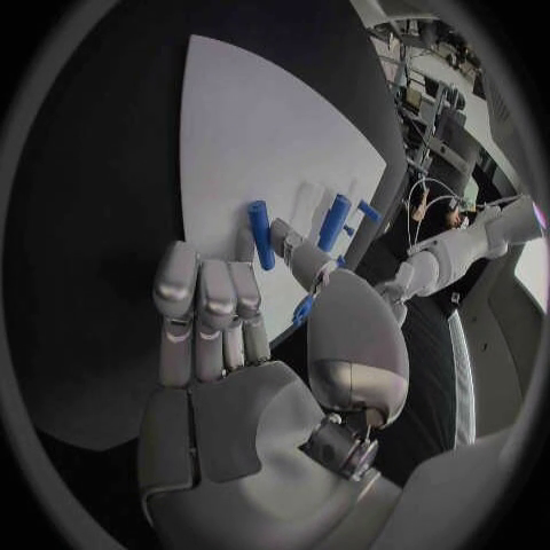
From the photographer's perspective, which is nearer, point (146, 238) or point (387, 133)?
point (146, 238)

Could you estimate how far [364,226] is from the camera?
0.392 m

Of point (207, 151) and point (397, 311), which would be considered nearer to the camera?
point (207, 151)

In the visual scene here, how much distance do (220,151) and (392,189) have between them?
60.3 cm

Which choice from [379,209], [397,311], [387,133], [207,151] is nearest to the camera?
[207,151]

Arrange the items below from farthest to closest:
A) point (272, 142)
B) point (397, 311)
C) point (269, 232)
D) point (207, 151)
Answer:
point (397, 311)
point (269, 232)
point (272, 142)
point (207, 151)

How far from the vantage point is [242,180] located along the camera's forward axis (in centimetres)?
9.9

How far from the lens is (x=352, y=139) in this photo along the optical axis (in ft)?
0.463

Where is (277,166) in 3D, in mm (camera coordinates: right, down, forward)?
(5, -68, 110)

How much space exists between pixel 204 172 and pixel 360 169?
22.1 cm

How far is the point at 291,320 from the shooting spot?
15.46 inches

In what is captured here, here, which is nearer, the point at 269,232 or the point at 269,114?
the point at 269,114

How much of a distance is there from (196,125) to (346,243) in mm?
351

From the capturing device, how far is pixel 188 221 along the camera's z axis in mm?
89

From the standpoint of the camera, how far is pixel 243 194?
0.106m

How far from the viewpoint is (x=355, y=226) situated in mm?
317

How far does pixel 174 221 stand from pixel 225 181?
0.040 metres

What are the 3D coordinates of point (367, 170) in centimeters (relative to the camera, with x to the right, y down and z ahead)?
(16.0, -14.0, 20.5)

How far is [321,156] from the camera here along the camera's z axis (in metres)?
0.130

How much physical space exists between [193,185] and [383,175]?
1.326 feet

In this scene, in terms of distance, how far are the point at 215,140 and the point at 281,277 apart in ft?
0.524

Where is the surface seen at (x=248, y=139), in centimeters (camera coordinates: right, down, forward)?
(-1.5, -6.9, 8.3)

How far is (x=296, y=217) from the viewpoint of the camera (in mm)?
161
